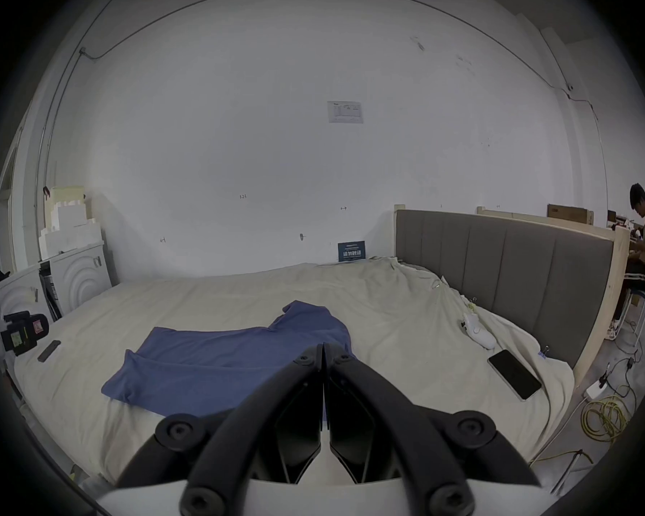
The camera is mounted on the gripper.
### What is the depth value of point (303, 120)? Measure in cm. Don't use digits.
one hundred eight centimetres

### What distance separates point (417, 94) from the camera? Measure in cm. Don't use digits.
one hundred seven centimetres

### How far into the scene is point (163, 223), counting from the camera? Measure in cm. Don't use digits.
one hundred twelve centimetres

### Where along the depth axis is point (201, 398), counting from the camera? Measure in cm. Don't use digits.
thirty-two centimetres

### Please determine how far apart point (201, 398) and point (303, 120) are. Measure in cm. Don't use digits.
one hundred thirty-eight centimetres

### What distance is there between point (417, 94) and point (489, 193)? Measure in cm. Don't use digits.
one hundred two centimetres

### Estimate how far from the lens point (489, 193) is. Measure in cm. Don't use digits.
one hundred thirty-two centimetres

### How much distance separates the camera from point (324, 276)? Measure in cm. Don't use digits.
one hundred centimetres

